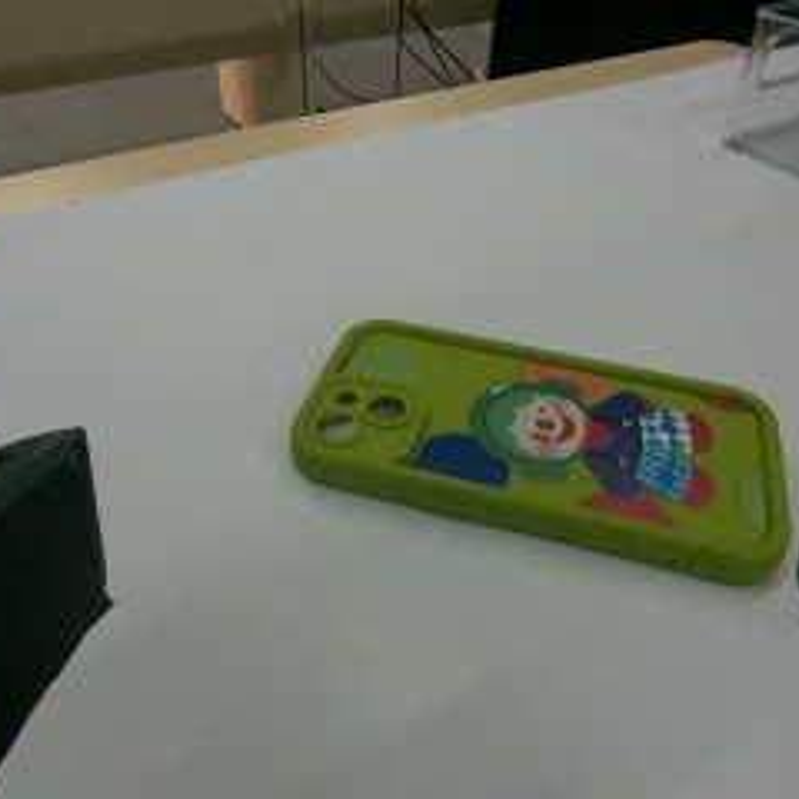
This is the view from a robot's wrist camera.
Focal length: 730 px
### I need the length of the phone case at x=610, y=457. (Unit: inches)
5.9

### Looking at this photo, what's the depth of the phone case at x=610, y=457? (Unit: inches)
9.0

